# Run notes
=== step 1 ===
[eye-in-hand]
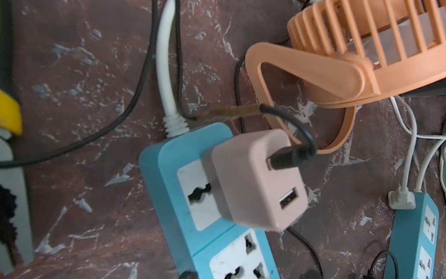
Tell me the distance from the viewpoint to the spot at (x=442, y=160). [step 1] 41.8 centimetres
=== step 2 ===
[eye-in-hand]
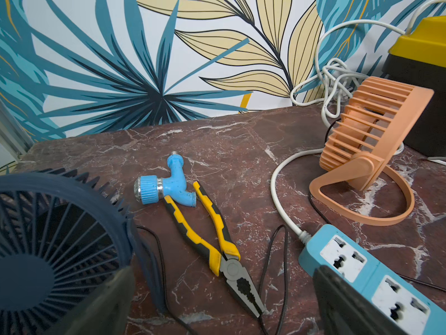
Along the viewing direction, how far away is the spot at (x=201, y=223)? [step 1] 14.8 centimetres
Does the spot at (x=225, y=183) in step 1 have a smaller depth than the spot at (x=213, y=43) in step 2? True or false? True
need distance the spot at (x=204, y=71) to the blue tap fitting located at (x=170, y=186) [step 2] 27.8 centimetres
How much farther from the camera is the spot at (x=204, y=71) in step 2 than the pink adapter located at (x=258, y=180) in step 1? 30.8 centimetres
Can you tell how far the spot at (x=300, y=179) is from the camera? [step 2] 30.9 centimetres
